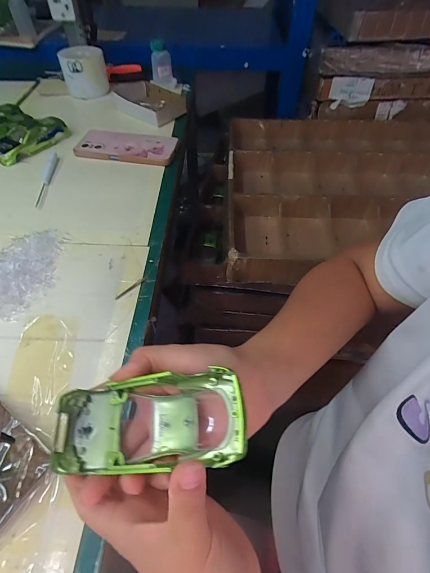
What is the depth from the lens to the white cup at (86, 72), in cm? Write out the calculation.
Opposite edges: (78, 45), (90, 99)
Physical size across the view: about 11.1 cm
Size in pixels = sqrt((90 - 78)^2 + (99 - 45)^2) = 55 px
Focal length: about 330 px
Distance = focal length * physical size / size in pixels = 330 * 11.1 / 55 = 66.6 cm
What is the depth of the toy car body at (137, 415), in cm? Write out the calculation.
Opposite edges: (55, 432), (246, 415)
Physical size across the view: about 12.4 cm
Size in pixels = sqrt((246 - 55)^2 + (432 - 415)^2) = 192 px
Distance = focal length * physical size / size in pixels = 330 * 12.4 / 192 = 21.3 cm
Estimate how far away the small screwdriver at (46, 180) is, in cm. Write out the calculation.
Opposite edges: (56, 152), (35, 208)
Physical size across the view: about 8.8 cm
Size in pixels = sqrt((56 - 35)^2 + (208 - 152)^2) = 60 px
Distance = focal length * physical size / size in pixels = 330 * 8.8 / 60 = 48.4 cm
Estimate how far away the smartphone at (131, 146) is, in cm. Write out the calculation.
Opposite edges: (77, 143), (174, 153)
Physical size across the view: about 16.1 cm
Size in pixels = sqrt((174 - 77)^2 + (153 - 143)^2) = 98 px
Distance = focal length * physical size / size in pixels = 330 * 16.1 / 98 = 54.2 cm
